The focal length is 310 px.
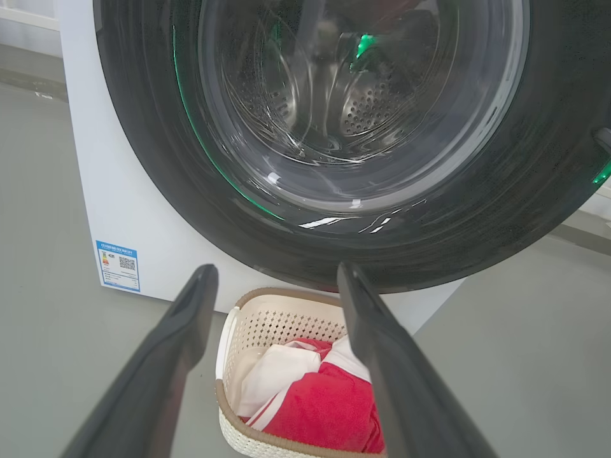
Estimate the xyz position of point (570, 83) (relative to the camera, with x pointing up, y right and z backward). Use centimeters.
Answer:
(14.6, 26.5, -32.1)

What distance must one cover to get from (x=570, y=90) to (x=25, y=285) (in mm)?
788

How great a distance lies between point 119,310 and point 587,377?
129.2 cm

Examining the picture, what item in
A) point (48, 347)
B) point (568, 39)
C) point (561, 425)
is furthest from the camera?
point (561, 425)

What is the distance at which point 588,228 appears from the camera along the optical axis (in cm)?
150.1

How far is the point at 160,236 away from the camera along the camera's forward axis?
1.542 ft

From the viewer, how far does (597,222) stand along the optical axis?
5.115ft

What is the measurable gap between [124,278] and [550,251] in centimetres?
182.4

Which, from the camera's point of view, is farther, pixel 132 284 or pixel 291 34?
pixel 132 284

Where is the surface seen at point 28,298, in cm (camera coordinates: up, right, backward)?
(-11.4, -45.6, -44.9)

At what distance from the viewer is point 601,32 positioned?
291 mm

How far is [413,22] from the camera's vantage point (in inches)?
13.97

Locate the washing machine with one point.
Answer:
(124, 209)

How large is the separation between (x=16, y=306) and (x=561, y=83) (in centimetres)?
77.7

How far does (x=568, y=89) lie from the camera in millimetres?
323

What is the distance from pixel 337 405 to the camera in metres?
0.435

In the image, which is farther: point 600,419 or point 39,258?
point 600,419

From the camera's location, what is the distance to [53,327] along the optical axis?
1.430 feet

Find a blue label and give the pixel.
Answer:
(119,266)
